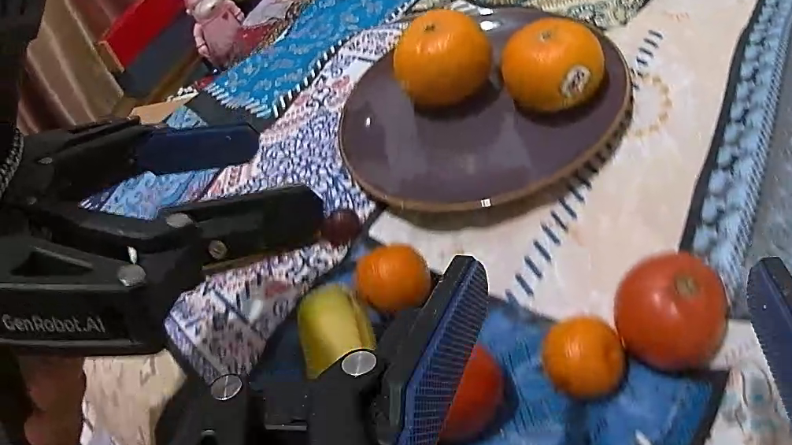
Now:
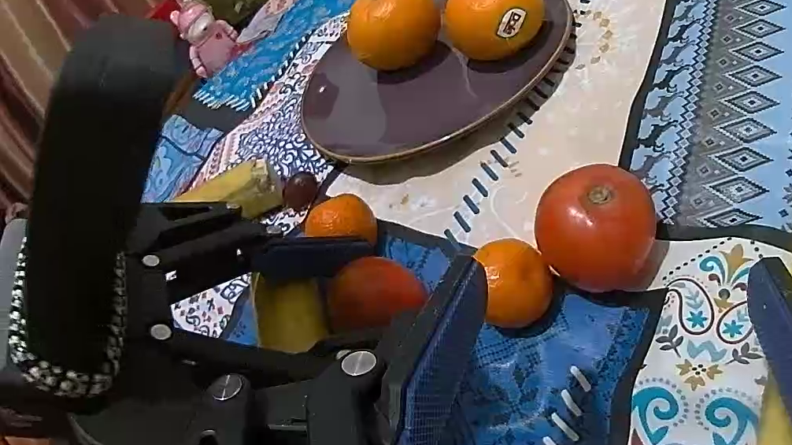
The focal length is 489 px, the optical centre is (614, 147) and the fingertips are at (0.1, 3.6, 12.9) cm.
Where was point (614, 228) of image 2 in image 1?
[696, 320]
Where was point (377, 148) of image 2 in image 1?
[428, 193]
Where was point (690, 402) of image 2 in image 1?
out of view
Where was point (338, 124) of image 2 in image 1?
[388, 164]
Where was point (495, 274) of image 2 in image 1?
[575, 351]
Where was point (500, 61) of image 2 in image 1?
[554, 115]
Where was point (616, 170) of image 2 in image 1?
[692, 258]
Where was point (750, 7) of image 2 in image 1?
out of view
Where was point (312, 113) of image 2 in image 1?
[360, 150]
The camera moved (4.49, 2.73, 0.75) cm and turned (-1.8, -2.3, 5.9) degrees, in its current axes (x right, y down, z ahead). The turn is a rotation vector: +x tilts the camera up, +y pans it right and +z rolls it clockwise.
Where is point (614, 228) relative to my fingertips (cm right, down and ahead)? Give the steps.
Match in image 1: (696, 320)
Lens distortion: small
Without the rotation = (696, 320) rotated by (1.8, 2.3, -5.9) degrees = (732, 294)
Disparity in x = 732 - 614 = 118 px
Pixels from centre = 732 - 614 = 118 px
Depth = (focal length × move right - pixels from centre × move ahead) / disparity = (489 × 4.49 - 118 × 0.75) / 118 = (2195.61 - 88.5) / 118 = 2107.11 / 118 = 17.9 cm
Right of the camera = (x - centre x) × depth / focal length = (614 - 614) × 17.9 / 489 = 0.0 cm
Down from the camera = (y - centre y) × depth / focal length = (228 - 147) × 17.9 / 489 = 3.0 cm
From the fingertips = (right, down, depth) - fingertips = (0.0, 3.0, 17.9) - (0.1, 3.6, 12.9) = (-0.1, -0.6, 5.0) cm
Between the fingers? no
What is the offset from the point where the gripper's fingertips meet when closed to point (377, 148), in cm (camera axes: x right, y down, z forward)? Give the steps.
Match in image 1: (428, 193)
Lens distortion: too large to triangulate
Depth ≈ 25.9 cm
Right of the camera ≈ -13.7 cm
Down from the camera ≈ 0.0 cm
From the fingertips = (right, down, depth) - fingertips = (-13.7, 0.0, 25.9) - (0.1, 3.6, 12.9) = (-13.8, -3.6, 13.0) cm
Between the fingers? no
